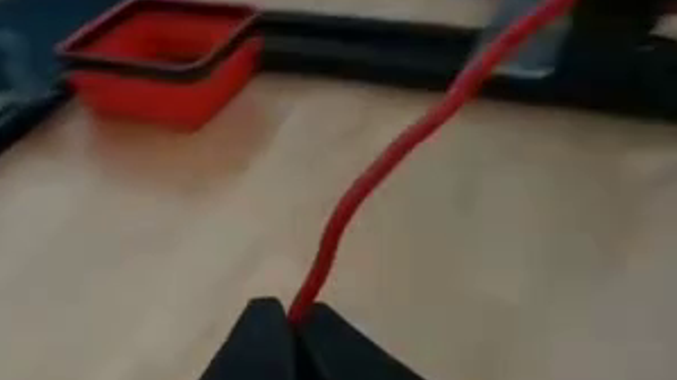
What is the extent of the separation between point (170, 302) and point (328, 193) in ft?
0.405

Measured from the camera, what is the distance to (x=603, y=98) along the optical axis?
1.653ft

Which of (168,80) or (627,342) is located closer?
(627,342)

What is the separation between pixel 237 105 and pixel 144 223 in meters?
0.143

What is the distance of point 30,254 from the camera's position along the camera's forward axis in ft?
1.279

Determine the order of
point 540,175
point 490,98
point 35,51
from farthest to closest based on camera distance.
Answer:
1. point 35,51
2. point 490,98
3. point 540,175

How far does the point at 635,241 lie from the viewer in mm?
405

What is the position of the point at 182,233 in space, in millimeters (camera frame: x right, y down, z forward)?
(-89, 25, 406)

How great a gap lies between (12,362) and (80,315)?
41 millimetres

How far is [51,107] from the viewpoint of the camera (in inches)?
20.27

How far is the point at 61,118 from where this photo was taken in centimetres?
51.4

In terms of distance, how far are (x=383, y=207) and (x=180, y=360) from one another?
155mm

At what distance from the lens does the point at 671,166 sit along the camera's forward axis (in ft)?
1.508

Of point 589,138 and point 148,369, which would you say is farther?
point 589,138

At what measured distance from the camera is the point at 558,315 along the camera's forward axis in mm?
359

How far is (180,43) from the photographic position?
56.5 centimetres

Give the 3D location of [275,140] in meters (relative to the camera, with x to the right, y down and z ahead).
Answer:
(-0.043, -0.032, 0.486)

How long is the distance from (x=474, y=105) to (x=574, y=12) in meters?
0.083

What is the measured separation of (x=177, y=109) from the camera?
1.587ft

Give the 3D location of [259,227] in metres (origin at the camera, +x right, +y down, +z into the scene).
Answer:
(-0.046, 0.021, 0.413)

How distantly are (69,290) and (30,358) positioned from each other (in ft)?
0.157

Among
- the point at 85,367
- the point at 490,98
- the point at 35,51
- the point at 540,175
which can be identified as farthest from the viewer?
the point at 35,51

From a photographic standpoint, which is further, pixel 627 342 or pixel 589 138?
pixel 589 138
